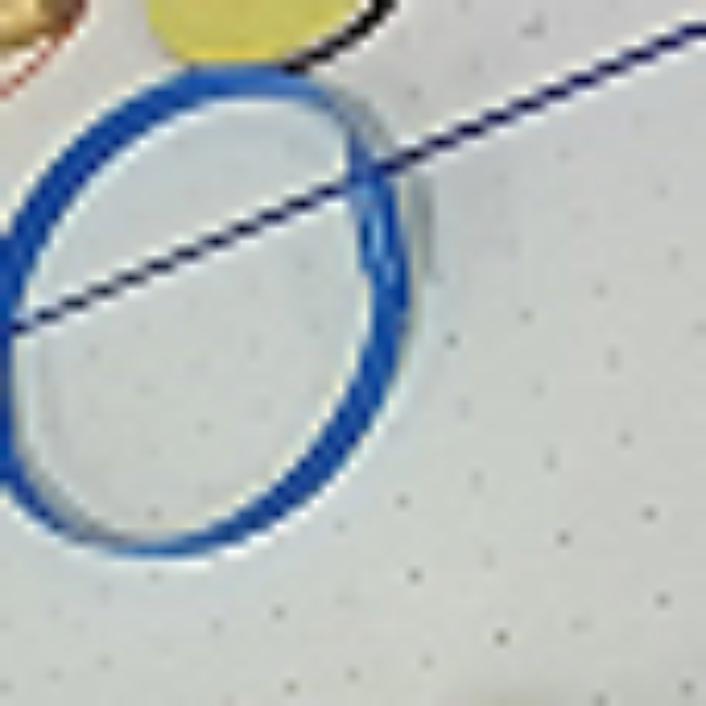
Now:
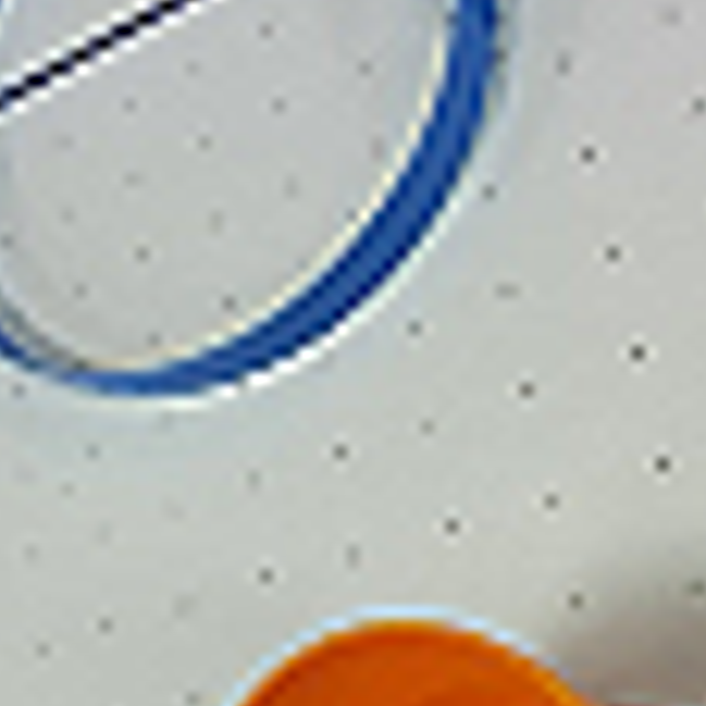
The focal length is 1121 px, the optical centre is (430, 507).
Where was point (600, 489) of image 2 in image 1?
[457, 651]
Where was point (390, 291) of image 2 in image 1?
[324, 496]
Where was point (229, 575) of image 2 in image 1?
[199, 699]
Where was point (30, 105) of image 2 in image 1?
[70, 322]
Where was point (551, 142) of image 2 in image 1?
[439, 397]
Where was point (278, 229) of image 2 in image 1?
[248, 439]
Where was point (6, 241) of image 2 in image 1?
[45, 427]
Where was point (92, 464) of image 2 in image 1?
[103, 605]
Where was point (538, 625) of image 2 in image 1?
out of view
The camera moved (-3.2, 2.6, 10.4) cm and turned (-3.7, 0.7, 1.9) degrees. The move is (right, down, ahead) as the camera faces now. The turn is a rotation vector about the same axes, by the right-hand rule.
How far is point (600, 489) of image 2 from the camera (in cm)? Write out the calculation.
Match in image 1: (457, 651)
Lens distortion: small
Corrected for the turn = (457, 651) rotated by (3.7, -0.7, -1.9) degrees = (447, 577)
Disparity in x = 447 − 600 = -153 px
Pixels from centre = 447 − 430 = 17 px
Depth = (focal length × move right − pixels from centre × move ahead) / disparity = (1121 × (-3.2) − 17 × 10.4) / (-153) = (-3587.2 − 176.8) / (-153) = -3764 / (-153) = 24.6 cm
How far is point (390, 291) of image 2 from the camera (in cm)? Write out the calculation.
Match in image 1: (324, 496)
Lens distortion: small
Corrected for the turn = (324, 496) rotated by (3.7, -0.7, -1.9) degrees = (308, 427)
Disparity in y = 427 − 291 = 136 px
Pixels from centre = 427 − 507 = -80 px
Depth = (focal length × move down − pixels from centre × move ahead) / disparity = (1121 × 2.6 − (-80) × 10.4) / 136 = (2914.6 − (-832)) / 136 = 3746.6 / 136 = 27.5 cm
